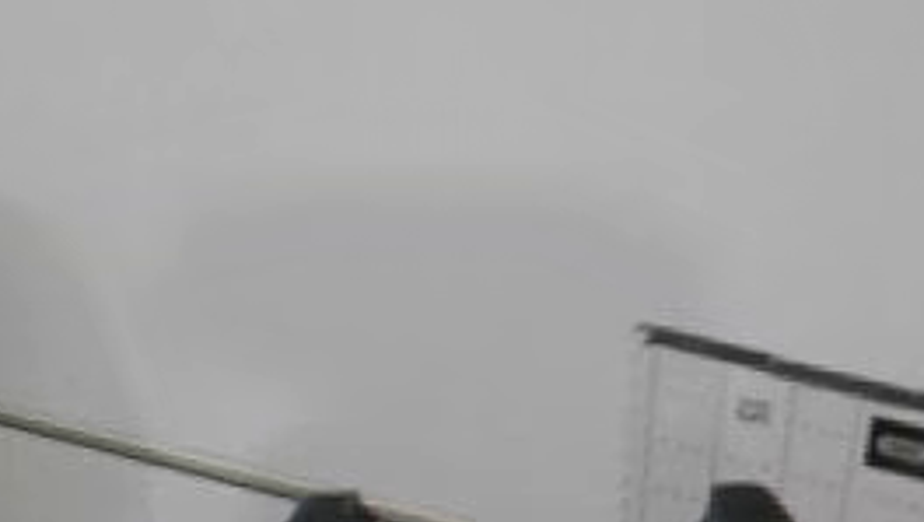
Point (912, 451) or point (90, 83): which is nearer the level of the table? Point (90, 83)
